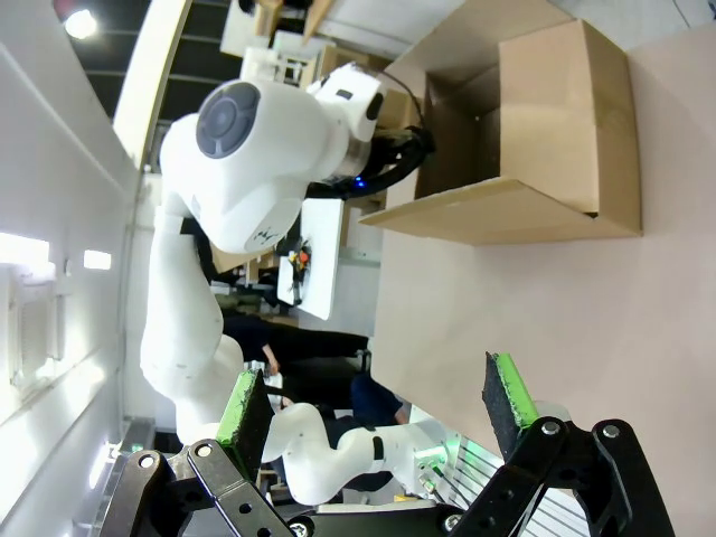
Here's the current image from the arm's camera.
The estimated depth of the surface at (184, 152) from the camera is 346 mm.
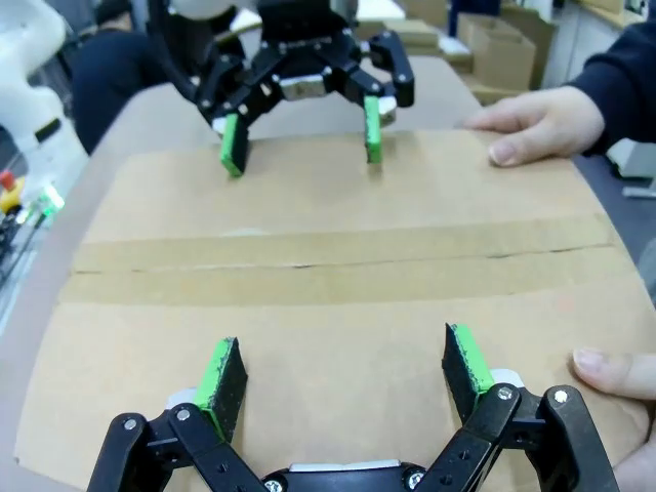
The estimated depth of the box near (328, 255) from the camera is 188 mm.
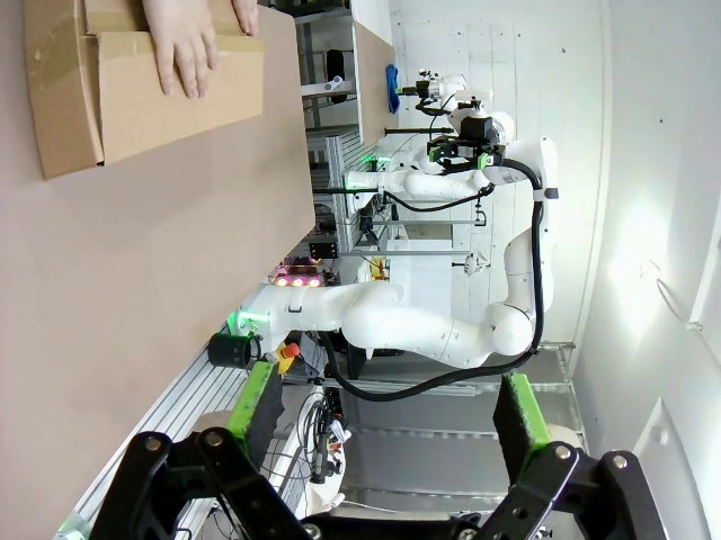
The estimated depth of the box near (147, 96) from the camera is 349 mm.
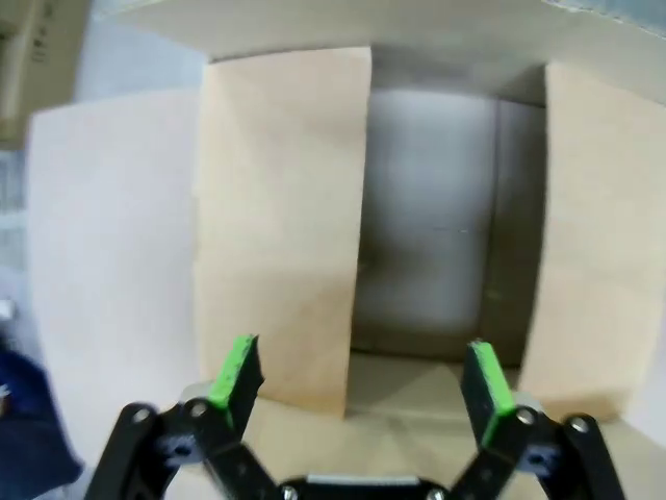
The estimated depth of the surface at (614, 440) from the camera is 186 mm.
